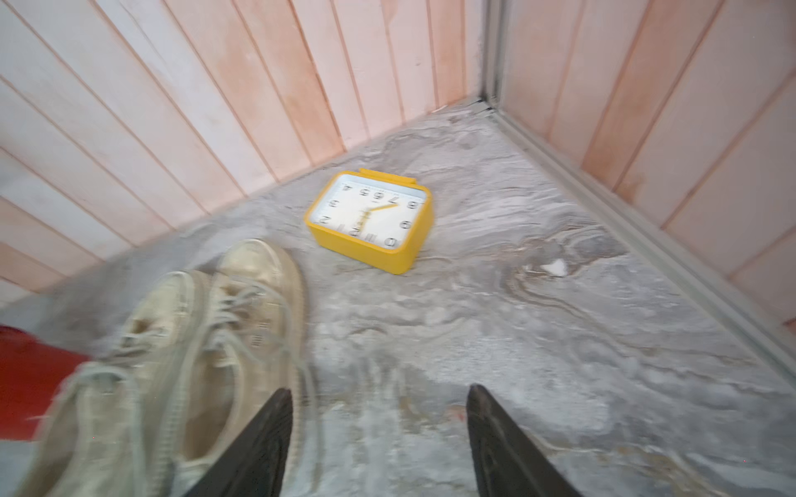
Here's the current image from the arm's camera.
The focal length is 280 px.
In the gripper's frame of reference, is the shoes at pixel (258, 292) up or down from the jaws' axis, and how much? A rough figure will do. The up/down move of the end effector in its own frame that lines it up with the shoes at pixel (258, 292) is 10 centimetres down.
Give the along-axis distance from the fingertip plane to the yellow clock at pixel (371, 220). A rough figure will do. 26 centimetres or so.
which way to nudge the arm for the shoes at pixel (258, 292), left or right Left for the shoes at pixel (258, 292).
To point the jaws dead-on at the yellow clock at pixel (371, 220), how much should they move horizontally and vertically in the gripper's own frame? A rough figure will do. The gripper should go 2 centimetres left and 4 centimetres down.
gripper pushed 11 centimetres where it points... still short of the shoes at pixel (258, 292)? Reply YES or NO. YES
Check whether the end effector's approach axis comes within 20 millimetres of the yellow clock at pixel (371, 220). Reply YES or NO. NO
